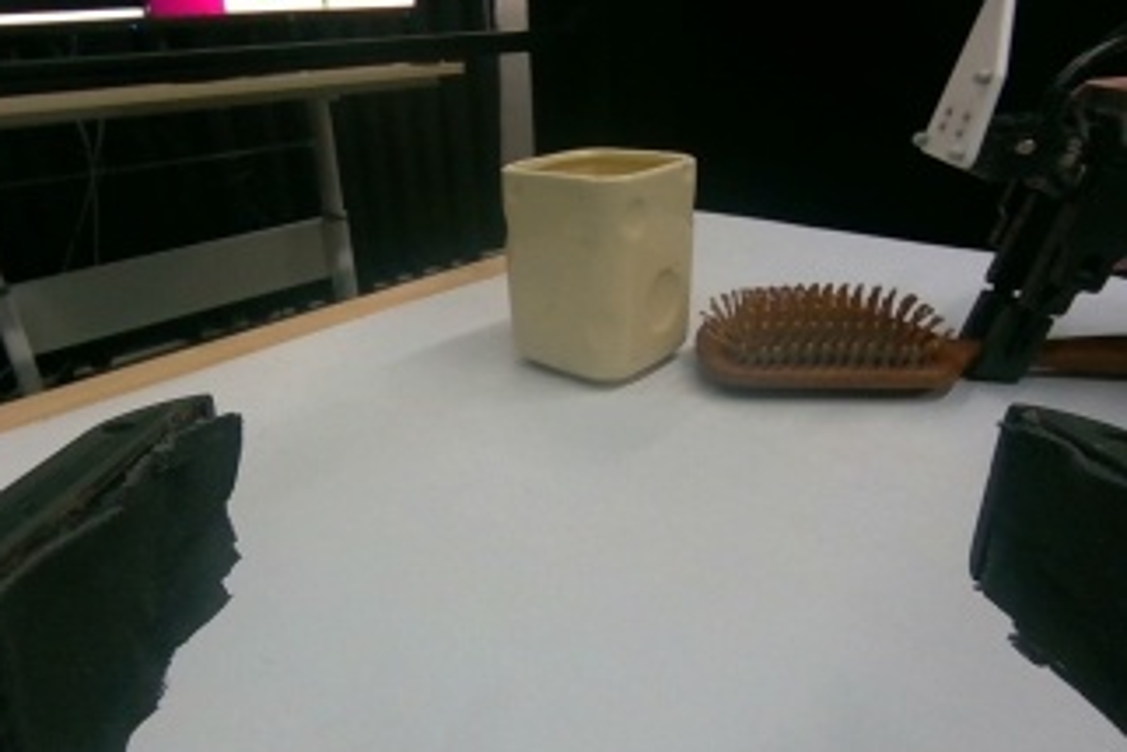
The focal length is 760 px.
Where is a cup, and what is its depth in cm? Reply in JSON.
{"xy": [596, 201], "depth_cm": 35.9}
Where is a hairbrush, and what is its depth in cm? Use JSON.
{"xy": [855, 337], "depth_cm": 38.0}
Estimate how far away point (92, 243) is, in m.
1.755
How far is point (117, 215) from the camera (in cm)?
177.0
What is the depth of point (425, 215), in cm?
259.9
